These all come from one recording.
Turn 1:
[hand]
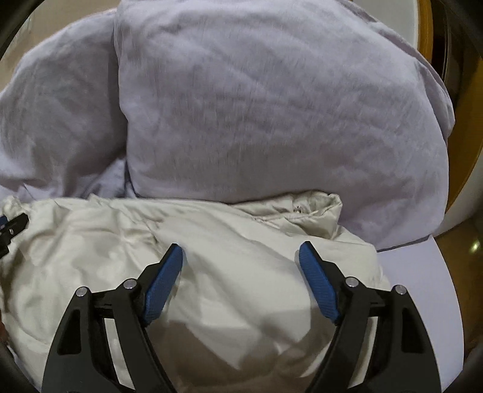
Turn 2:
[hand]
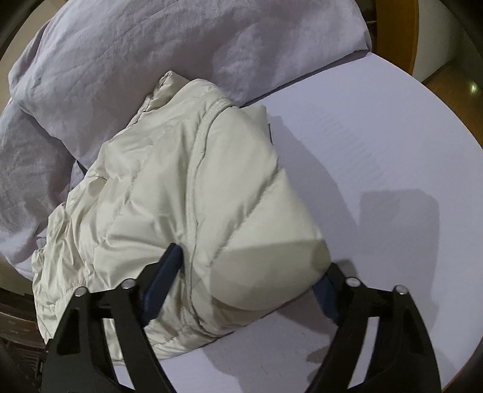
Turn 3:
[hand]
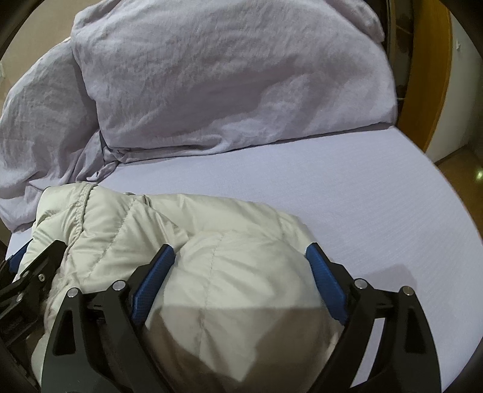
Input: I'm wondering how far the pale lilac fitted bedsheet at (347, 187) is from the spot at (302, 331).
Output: Roughly 17.5 cm.
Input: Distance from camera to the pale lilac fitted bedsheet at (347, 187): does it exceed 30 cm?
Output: No.
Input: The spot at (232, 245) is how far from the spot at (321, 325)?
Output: Roughly 6.3 cm.
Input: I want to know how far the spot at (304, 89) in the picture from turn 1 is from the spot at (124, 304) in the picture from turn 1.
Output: Roughly 14.3 cm.
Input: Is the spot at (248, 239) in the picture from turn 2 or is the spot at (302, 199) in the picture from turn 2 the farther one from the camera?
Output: The spot at (302, 199) in the picture from turn 2.
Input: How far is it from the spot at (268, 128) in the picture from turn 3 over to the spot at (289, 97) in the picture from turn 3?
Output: Roughly 5.3 cm.
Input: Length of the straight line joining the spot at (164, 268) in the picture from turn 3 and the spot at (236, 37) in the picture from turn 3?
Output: Roughly 23.7 cm.
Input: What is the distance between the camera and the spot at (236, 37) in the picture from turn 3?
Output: Roughly 15.8 cm.
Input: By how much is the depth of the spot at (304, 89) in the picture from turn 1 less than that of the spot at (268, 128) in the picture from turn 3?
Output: 14.8 cm.
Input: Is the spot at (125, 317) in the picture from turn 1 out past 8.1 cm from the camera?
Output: No.
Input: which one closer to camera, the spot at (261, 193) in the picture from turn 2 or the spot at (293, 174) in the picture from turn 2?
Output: The spot at (261, 193) in the picture from turn 2.
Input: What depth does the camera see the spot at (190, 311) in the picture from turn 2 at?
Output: Roughly 10.2 cm.
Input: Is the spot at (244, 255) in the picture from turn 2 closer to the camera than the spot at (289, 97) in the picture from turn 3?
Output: Yes.
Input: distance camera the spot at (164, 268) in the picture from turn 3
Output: Roughly 8.8 cm.
